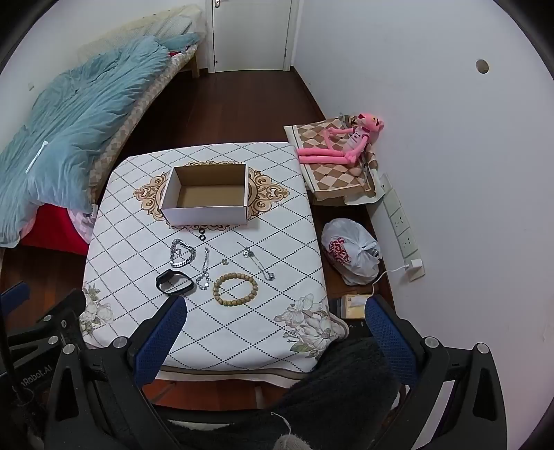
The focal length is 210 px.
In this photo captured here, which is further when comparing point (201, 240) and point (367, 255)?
point (367, 255)

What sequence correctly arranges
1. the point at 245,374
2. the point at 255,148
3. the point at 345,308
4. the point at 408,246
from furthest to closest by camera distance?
the point at 345,308 > the point at 408,246 > the point at 255,148 > the point at 245,374

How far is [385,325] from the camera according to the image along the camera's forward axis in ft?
0.28

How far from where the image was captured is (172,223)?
17.43 inches

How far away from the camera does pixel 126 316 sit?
13.52 inches

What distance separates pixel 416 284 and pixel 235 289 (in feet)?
2.08

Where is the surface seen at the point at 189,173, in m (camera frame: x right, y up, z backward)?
(-0.203, 0.146, -0.464)

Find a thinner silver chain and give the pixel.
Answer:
[204,268]

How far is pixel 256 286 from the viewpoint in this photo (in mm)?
402

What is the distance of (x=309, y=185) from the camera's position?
842mm

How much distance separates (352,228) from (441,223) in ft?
1.28

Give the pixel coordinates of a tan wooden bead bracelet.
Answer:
[235, 289]

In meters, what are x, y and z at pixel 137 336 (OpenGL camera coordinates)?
(-0.057, -0.042, -0.068)

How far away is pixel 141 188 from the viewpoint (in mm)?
493

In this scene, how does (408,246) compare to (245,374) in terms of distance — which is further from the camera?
(408,246)

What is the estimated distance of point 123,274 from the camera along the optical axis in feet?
1.26

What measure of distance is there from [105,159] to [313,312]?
2.784 ft

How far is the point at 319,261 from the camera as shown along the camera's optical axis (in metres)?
0.44

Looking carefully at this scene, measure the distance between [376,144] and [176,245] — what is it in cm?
87.5

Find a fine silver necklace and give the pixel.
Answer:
(258, 261)
